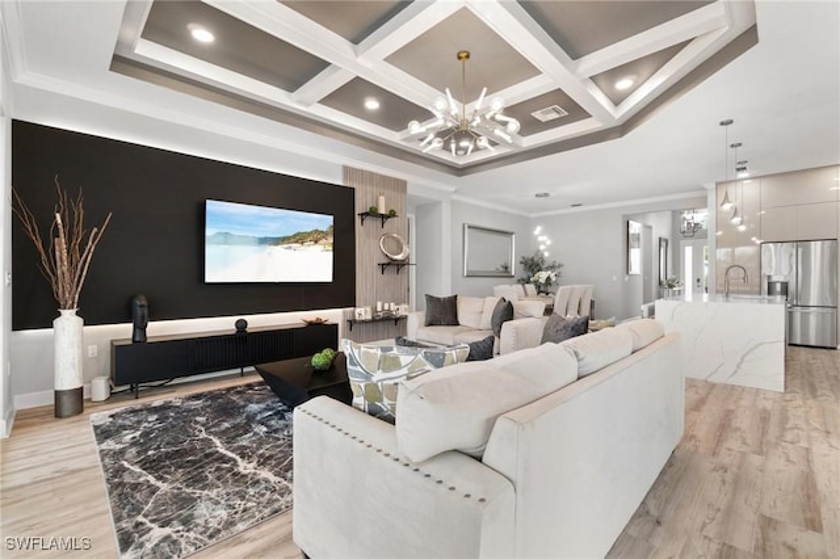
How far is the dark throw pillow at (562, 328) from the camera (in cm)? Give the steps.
Opposite edges: (543, 328), (588, 328)
True size ≈ 32.0 cm
Size in the image = 588 − 543 = 45 px
Focal length ≈ 390 px
Distance = focal length × true size ÷ size in the image = 390 × 32.0 ÷ 45 = 277.3 cm
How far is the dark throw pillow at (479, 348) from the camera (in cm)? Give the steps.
Opposite edges: (468, 346), (494, 346)
True size ≈ 11.5 cm
Size in the image = 494 − 468 = 26 px
Distance = focal length × true size ÷ size in the image = 390 × 11.5 ÷ 26 = 172.5 cm
